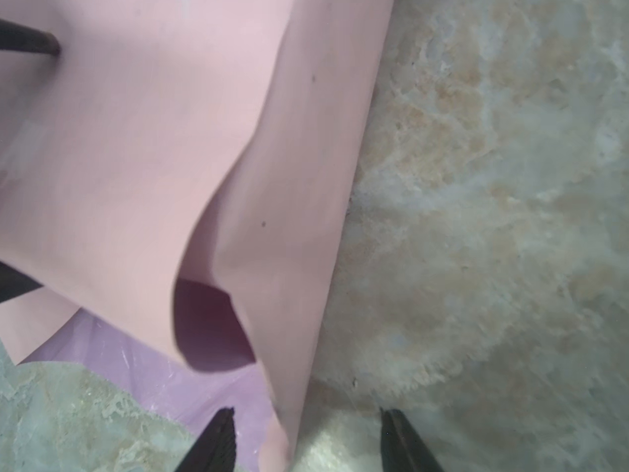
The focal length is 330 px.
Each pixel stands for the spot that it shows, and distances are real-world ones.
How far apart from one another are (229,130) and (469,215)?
88mm

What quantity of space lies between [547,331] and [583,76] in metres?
0.078

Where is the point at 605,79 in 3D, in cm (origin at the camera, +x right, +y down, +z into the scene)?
(9.2, -4.6, 10.8)

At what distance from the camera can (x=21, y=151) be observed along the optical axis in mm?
94

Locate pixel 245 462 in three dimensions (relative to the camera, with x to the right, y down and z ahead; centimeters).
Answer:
(-2.8, 8.7, 13.6)

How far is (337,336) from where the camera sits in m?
0.129

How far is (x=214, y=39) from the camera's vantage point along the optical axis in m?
0.072

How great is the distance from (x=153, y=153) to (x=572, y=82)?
129 mm

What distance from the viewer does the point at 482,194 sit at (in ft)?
0.383

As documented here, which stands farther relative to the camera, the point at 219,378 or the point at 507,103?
the point at 219,378

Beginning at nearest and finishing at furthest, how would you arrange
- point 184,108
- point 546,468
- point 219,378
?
point 184,108 → point 546,468 → point 219,378

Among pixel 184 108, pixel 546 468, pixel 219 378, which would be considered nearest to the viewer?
pixel 184 108

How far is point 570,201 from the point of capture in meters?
0.107

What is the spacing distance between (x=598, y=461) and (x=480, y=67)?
12.2 centimetres

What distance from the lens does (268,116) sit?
67 mm

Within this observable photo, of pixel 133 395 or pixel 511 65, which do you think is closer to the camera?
pixel 511 65

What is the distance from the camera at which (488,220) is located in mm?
115

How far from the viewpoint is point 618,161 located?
0.104m

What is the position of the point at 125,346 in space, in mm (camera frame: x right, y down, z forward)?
(-97, 53, 170)

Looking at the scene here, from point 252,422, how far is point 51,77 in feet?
0.433

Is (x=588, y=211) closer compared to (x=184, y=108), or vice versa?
(x=184, y=108)

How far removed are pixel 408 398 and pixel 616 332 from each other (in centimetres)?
6.4

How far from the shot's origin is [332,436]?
12.4cm
